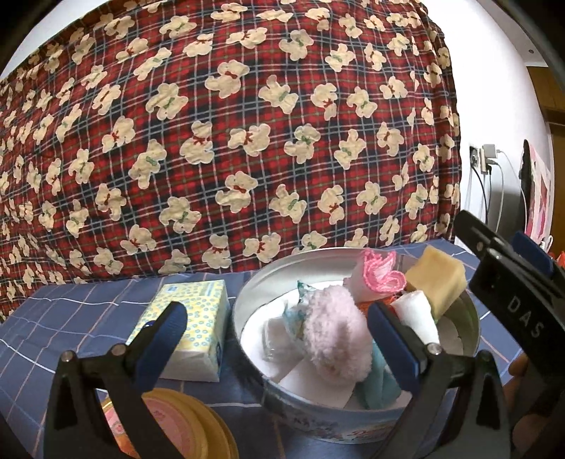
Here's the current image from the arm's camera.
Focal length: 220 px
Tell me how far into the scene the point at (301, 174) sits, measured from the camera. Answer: 39.1 cm
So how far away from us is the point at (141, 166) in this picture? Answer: 30.4 cm
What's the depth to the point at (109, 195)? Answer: 30.5 cm
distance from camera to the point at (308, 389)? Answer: 13.9 cm
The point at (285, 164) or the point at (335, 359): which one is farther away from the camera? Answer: the point at (285, 164)
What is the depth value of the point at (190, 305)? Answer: 22.0 cm
